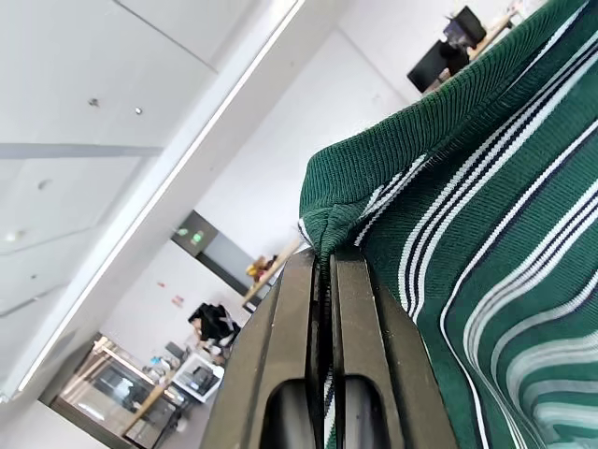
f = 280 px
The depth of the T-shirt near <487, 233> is 102 mm.
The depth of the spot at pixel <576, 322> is 108 mm.
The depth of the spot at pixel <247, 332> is 63 mm.
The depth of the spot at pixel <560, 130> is 92 mm.
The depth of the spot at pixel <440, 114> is 78 mm.
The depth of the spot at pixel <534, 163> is 94 mm.
